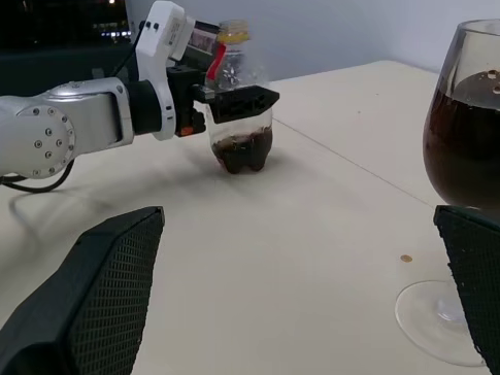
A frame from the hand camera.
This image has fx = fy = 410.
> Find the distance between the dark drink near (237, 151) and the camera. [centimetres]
40.0 cm
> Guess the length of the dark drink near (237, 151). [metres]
0.053 m
